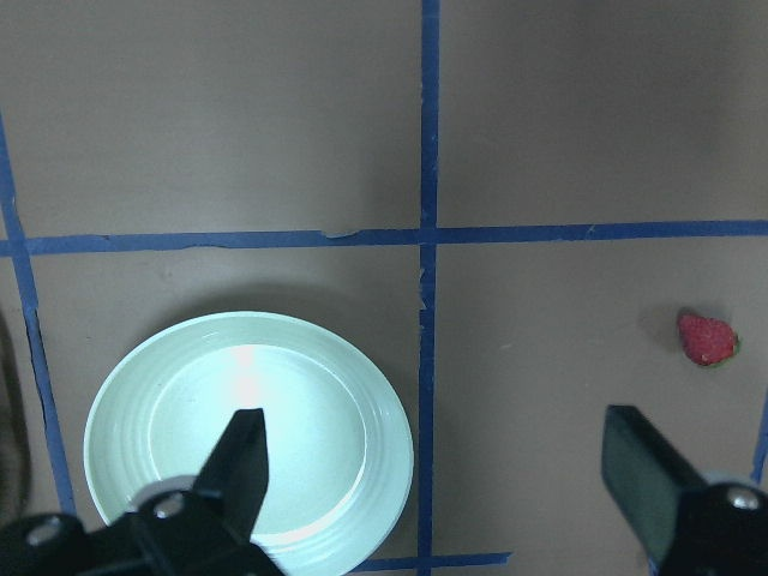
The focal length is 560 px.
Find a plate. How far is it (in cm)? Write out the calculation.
Position in the image: (340, 443)
Endpoints: (99, 390), (410, 480)
Size in pixels = √((410 − 99)² + (480 − 390)²) = 324 px
Actual size ≈ 19.3 cm
Depth = focal length × actual size / size in pixels = 560 × 19.3 / 324 = 33.4 cm
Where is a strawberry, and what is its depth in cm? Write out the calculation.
Position in the image: (711, 341)
Endpoints: (701, 365), (712, 318)
Size in pixels = √((712 − 701)² + (365 − 318)²) = 48 px
Actual size ≈ 3.0 cm
Depth = focal length × actual size / size in pixels = 560 × 3.0 / 48 = 35.0 cm
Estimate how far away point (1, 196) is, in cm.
31.5
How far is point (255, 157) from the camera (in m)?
0.32
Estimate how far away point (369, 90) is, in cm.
31.3
